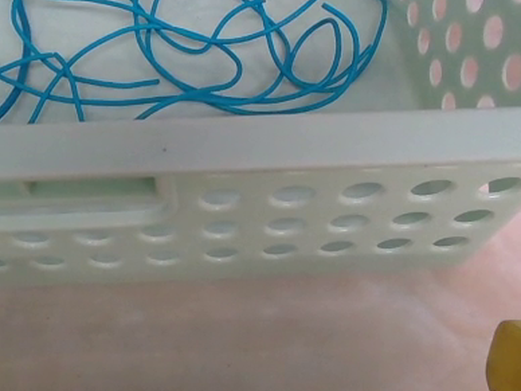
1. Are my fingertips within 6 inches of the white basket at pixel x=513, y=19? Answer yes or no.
Yes.
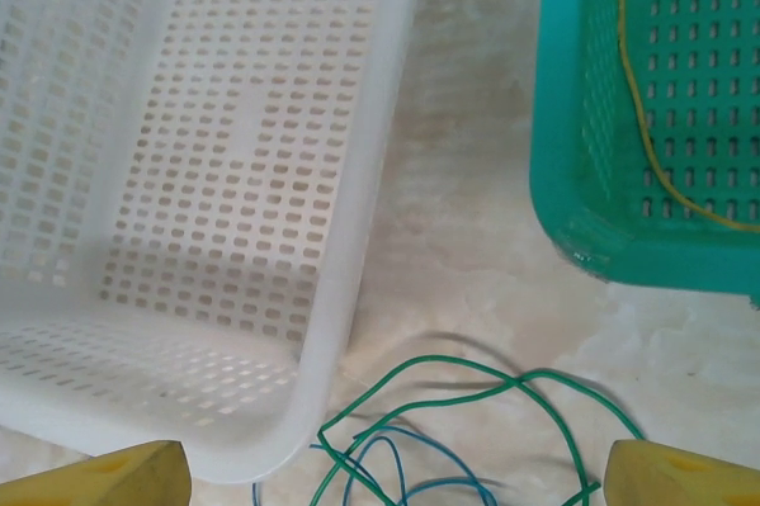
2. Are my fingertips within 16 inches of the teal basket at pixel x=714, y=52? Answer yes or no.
Yes.
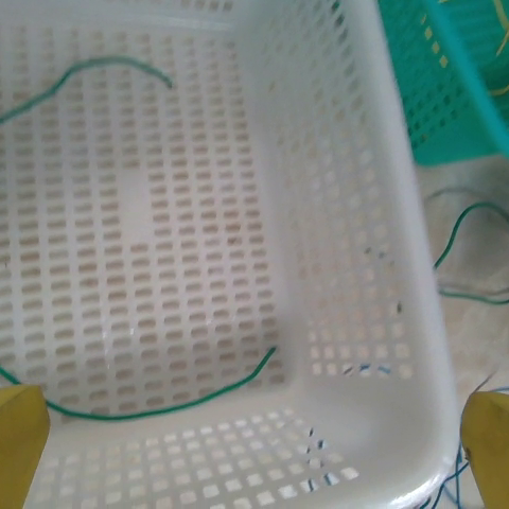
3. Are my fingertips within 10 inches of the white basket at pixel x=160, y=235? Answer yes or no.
Yes.
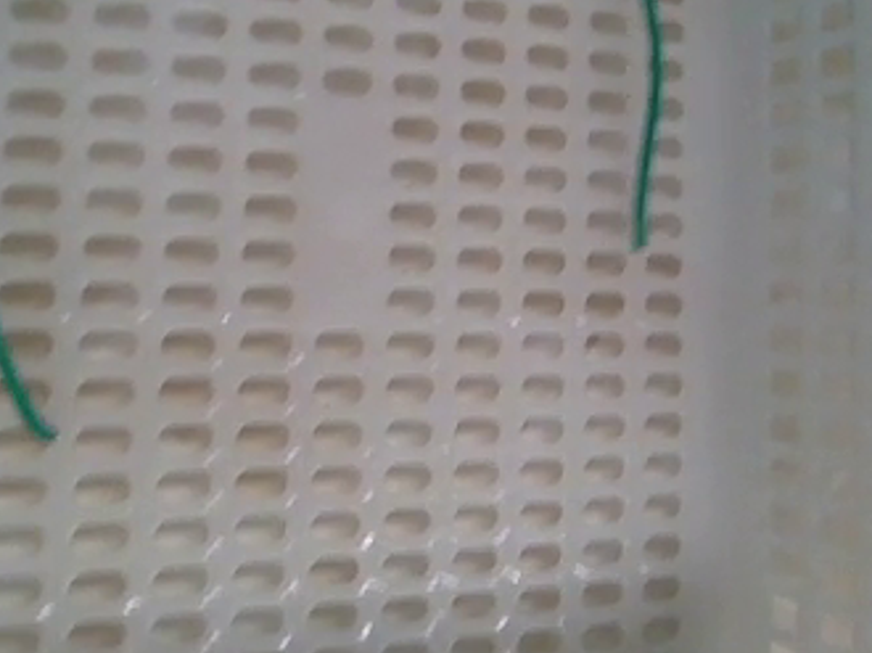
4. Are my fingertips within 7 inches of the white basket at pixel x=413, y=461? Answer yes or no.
Yes.
